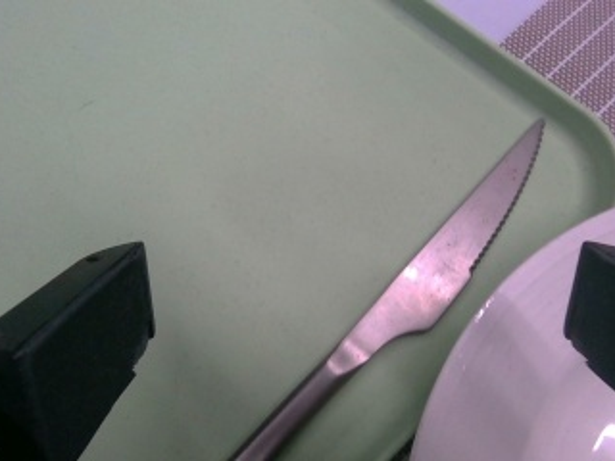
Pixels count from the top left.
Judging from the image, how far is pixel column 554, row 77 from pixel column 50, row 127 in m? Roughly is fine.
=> 0.23 meters
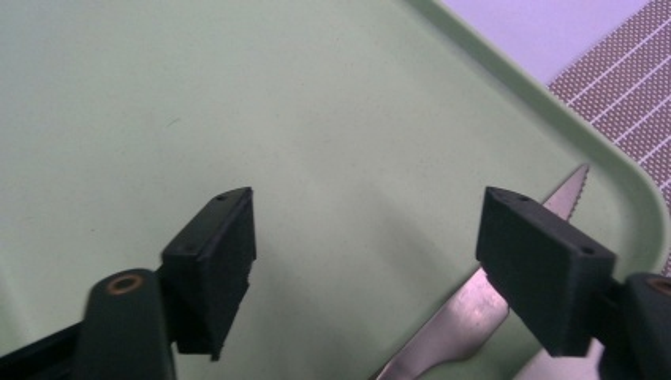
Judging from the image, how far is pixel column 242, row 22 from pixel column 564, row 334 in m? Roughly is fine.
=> 0.20 meters
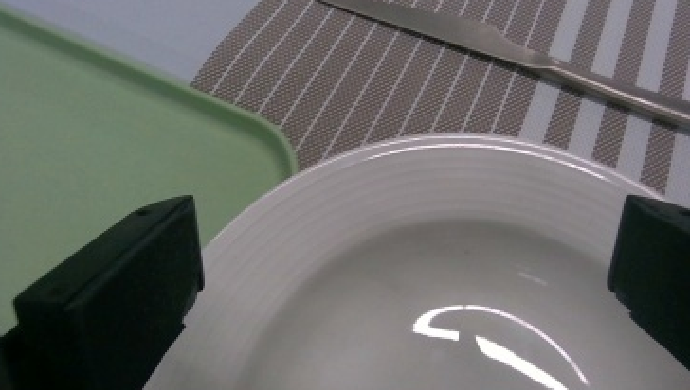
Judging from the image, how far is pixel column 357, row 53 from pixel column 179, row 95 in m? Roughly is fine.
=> 0.09 meters
